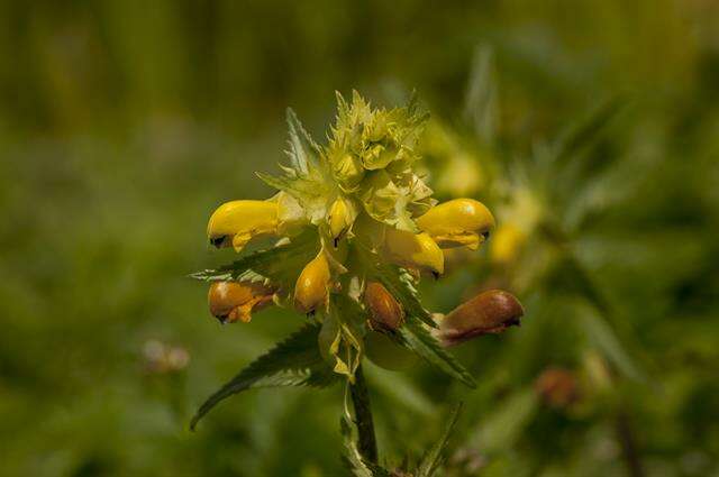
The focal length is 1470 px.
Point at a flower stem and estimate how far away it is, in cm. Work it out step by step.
Location: (364, 418)
Opposite edges: (357, 367), (371, 462)
Size in pixels = sqrt((371 - 357)**2 + (462 - 367)**2) = 96 px
Physical size ~ 1.4 cm
Distance from the camera = focal length * physical size / size in pixels = 1470 * 1.4 / 96 = 21.4 cm
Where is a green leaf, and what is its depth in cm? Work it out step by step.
Location: (279, 369)
Opposite edges: (190, 422), (318, 351)
Size in pixels = sqrt((318 - 190)**2 + (422 - 351)**2) = 146 px
Physical size ~ 2.1 cm
Distance from the camera = focal length * physical size / size in pixels = 1470 * 2.1 / 146 = 21.1 cm
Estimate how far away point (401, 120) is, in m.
0.208
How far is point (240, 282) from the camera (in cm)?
21.2
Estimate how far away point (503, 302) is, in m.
0.217
